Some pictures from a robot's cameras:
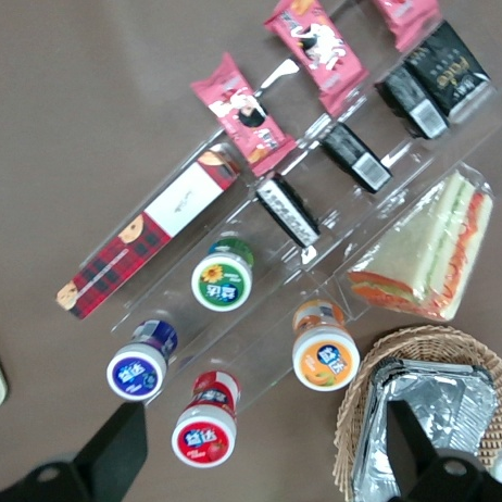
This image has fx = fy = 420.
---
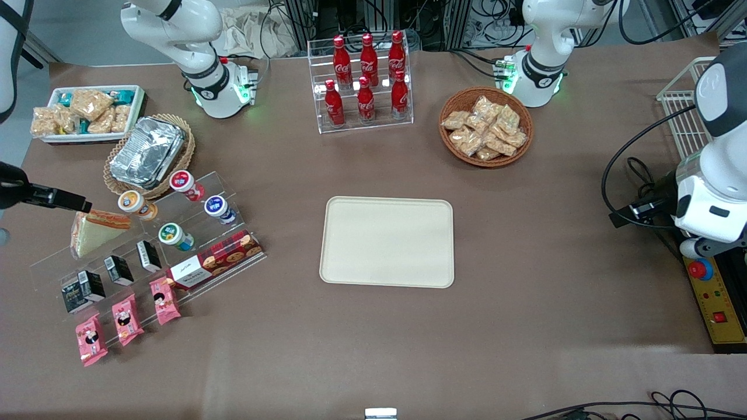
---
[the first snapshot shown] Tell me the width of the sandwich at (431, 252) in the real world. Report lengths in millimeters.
83 millimeters.
